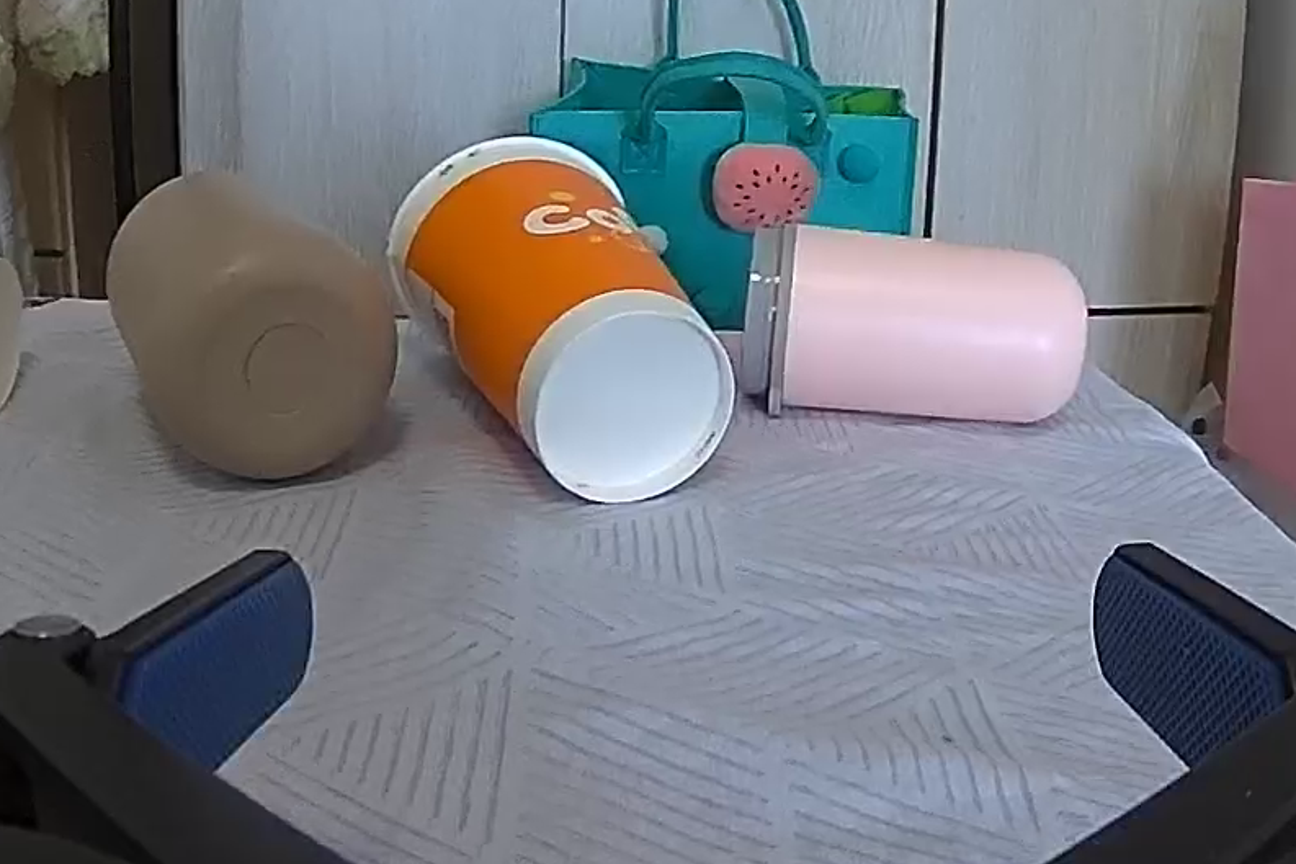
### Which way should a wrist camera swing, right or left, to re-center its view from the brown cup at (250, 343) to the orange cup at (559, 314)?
right

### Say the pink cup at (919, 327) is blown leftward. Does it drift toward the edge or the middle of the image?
the middle

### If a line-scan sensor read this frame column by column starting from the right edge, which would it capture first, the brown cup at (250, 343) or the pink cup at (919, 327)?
the pink cup

